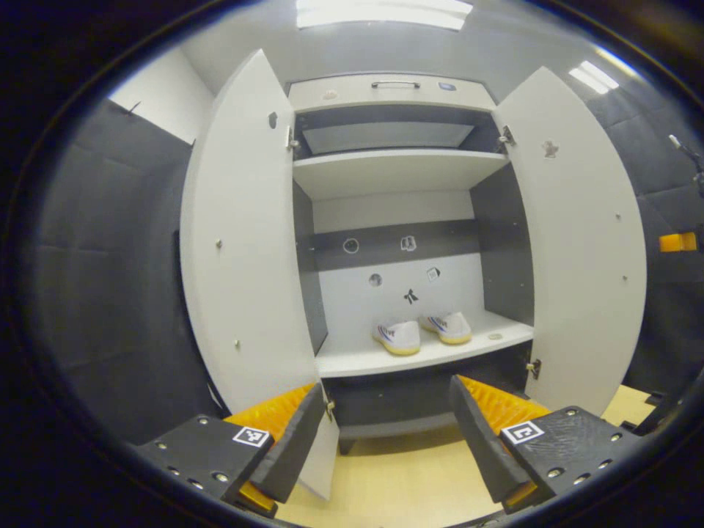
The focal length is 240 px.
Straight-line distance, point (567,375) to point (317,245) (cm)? roughly 76.4 centimetres
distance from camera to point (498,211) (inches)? roughly 20.7 inches
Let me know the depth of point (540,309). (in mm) roughly 374 millimetres
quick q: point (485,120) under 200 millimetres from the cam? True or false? false
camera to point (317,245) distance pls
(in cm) roughly 71.6 centimetres
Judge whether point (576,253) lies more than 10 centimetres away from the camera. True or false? true
